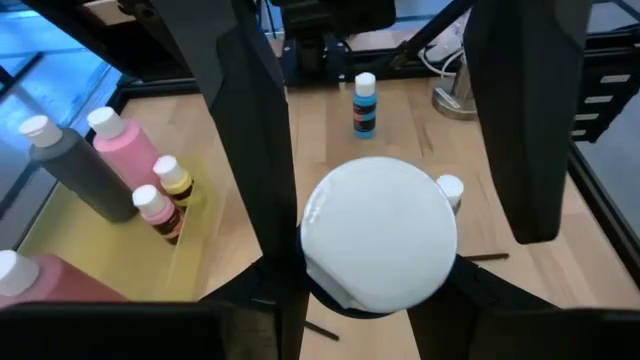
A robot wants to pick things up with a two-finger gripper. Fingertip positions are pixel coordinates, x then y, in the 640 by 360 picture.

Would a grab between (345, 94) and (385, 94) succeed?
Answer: Yes

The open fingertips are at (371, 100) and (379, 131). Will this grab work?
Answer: No

